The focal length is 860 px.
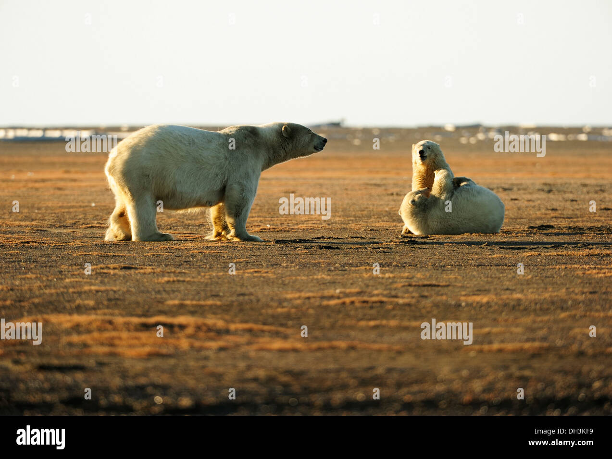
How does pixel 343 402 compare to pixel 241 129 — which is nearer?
pixel 343 402

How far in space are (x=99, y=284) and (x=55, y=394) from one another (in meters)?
3.93

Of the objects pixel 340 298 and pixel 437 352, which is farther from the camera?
pixel 340 298

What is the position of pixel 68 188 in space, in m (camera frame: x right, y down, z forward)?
(-9.01, -1.55, 32.52)

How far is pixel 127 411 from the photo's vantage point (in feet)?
18.6

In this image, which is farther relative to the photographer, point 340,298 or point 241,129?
point 241,129

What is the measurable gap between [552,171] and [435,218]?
32040mm

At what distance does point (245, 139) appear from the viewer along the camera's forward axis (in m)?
14.4

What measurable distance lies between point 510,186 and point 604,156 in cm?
4129

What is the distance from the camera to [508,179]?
3808 centimetres

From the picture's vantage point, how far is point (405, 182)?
36.7m

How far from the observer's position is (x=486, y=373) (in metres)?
6.30

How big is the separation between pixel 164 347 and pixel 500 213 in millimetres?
9376

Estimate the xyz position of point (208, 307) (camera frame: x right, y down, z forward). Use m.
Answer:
(-0.97, 0.77, 8.51)

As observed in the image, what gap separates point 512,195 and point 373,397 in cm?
2253

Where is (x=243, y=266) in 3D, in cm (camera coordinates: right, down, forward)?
(-82, 49, 1125)

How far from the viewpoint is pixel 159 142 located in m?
13.3

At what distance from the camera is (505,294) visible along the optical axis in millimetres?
9151

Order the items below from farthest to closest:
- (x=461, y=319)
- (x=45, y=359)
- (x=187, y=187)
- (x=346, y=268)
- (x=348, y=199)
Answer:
(x=348, y=199) > (x=187, y=187) > (x=346, y=268) > (x=461, y=319) > (x=45, y=359)

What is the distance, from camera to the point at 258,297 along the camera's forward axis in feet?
29.7

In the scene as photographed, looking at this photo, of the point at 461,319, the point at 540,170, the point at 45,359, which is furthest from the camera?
the point at 540,170

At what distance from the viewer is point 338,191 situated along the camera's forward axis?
30.8m

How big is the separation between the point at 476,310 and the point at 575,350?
1.58 m
